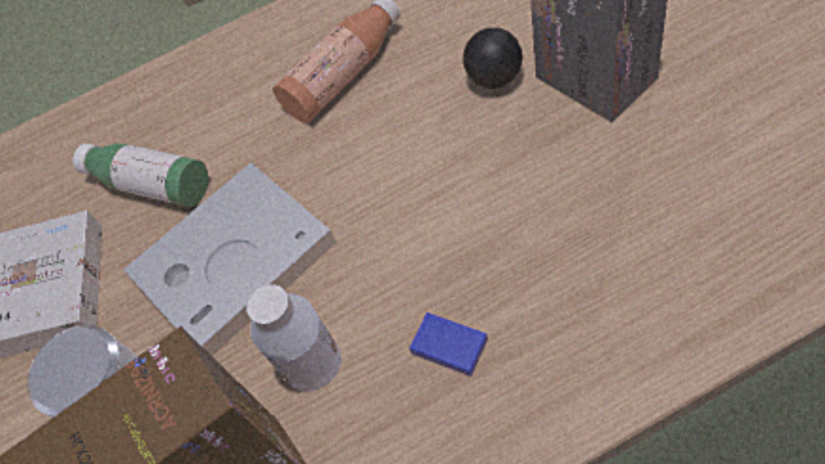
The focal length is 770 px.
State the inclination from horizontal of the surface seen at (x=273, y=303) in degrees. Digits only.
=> 1
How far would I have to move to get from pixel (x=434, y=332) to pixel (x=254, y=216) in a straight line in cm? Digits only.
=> 20.0
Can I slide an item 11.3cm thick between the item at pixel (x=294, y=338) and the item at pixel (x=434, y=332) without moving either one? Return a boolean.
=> False
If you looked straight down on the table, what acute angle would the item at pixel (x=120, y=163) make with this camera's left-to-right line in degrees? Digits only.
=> 21
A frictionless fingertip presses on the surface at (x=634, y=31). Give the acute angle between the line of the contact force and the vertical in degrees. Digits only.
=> 90
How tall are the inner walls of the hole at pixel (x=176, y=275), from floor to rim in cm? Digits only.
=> 1.4
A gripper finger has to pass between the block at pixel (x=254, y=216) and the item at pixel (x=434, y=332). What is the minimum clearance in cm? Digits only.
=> 11.5
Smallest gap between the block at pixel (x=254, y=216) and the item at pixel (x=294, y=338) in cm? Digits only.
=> 4.5
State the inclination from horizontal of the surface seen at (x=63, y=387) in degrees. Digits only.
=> 0
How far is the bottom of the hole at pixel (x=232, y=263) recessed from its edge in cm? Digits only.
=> 0.6
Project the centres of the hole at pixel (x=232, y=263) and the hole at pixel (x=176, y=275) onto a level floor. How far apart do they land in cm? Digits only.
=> 5.0
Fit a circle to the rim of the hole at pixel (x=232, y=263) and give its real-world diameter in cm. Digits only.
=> 5.0
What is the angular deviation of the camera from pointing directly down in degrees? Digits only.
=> 33
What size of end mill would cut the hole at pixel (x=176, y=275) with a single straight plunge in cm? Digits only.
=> 2.4
